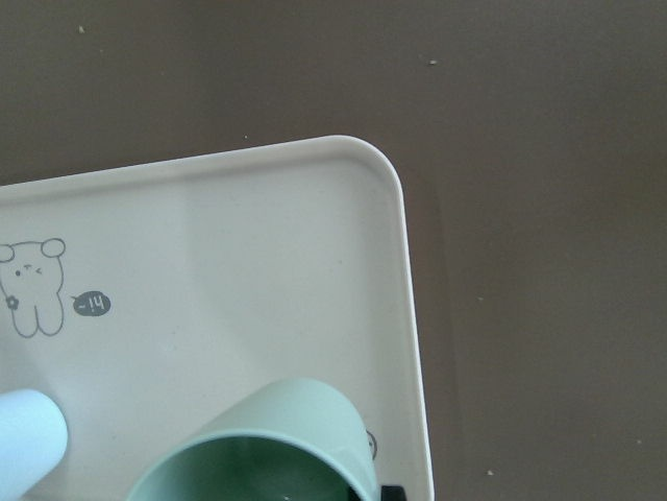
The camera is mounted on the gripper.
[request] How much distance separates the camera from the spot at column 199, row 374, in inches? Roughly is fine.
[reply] 10 inches
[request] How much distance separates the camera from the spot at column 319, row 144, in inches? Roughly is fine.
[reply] 9 inches
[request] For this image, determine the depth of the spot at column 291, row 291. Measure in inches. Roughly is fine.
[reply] 10 inches
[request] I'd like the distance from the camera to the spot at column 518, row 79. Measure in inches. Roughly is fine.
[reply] 8 inches
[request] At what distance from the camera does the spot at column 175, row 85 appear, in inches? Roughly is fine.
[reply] 10 inches
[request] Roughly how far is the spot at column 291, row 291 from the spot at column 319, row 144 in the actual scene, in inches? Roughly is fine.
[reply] 3 inches
